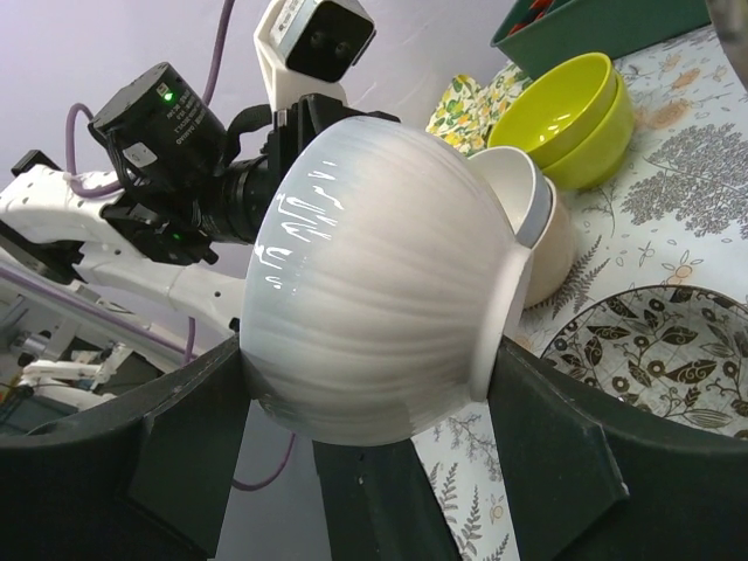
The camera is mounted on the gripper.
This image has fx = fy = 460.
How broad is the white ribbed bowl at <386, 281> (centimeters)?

~7.2 cm.

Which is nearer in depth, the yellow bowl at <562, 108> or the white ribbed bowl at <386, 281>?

The white ribbed bowl.

